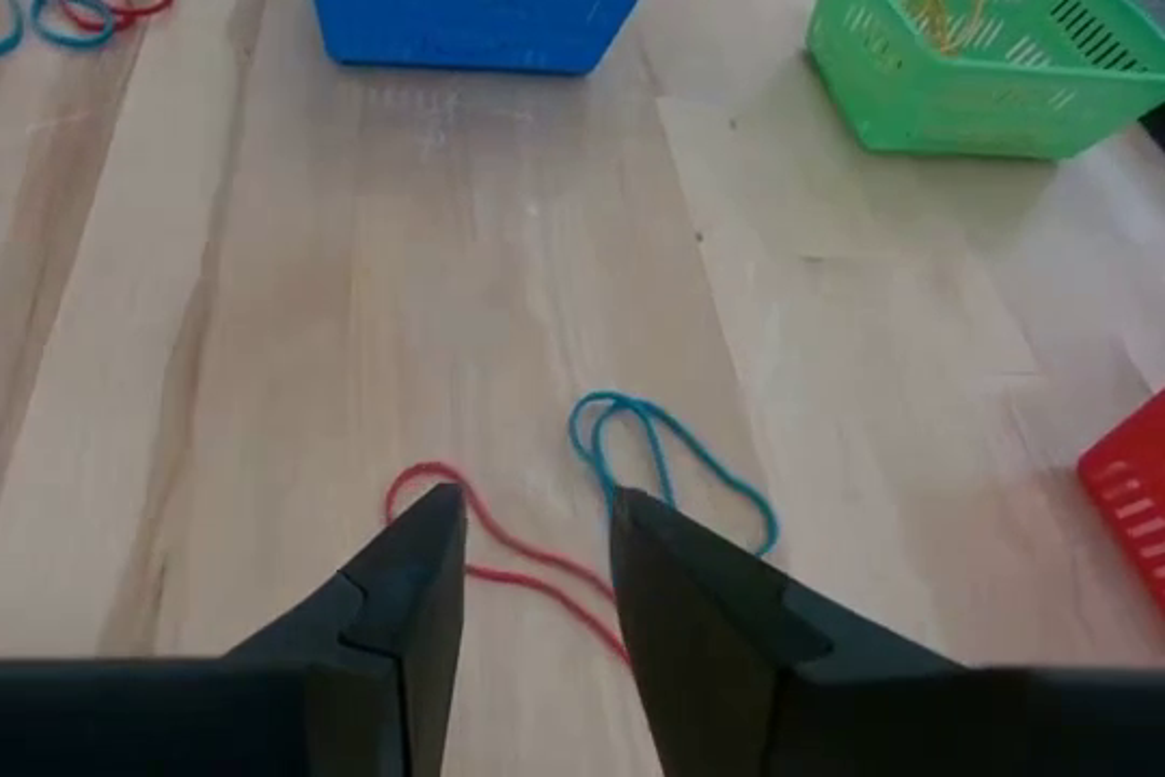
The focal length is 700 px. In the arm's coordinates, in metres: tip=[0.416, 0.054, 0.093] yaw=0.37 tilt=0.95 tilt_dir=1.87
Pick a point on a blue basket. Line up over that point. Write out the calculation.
Blue basket: pixel (533, 35)
Where the gripper would land: (478, 659)
Error right in the image ≈ 0.021 m
Error up in the image ≈ 0.255 m
Image right, in the arm's axes = (cos(yaw), sin(yaw)) = (cos(0.37), sin(0.37)) = (0.932, 0.362)
Image up, in the arm's axes = (-sin(yaw), cos(yaw)) = (-0.362, 0.932)
Move = error right · image right + error up · image up = 0.021 · (0.932, 0.362) + 0.255 · (-0.362, 0.932) = (-0.073, 0.245) m
Target = tip + move = (0.416, 0.054) + (-0.073, 0.245) = (0.343, 0.299) m
Length of the move = √((-0.073)² + 0.245²) = 0.256 m
Lined up before the move (within 0.02 m)? 0.256 ≥ 0.02, so no
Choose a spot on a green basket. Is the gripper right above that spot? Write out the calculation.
Green basket: pixel (1051, 76)
Where the gripper would land: (478, 659)
Error right in the image ≈ 0.242 m
Error up in the image ≈ 0.235 m
Image right, in the arm's axes = (cos(yaw), sin(yaw)) = (cos(0.37), sin(0.37)) = (0.932, 0.362)
Image up, in the arm's axes = (-sin(yaw), cos(yaw)) = (-0.362, 0.932)
Move = error right · image right + error up · image up = 0.242 · (0.932, 0.362) + 0.235 · (-0.362, 0.932) = (0.140, 0.307) m
Target = tip + move = (0.416, 0.054) + (0.140, 0.307) = (0.556, 0.361) m
Length of the move = √(0.140² + 0.307²) = 0.337 m
Lined up (within 0.02 m)? 0.337 ≥ 0.02, so no
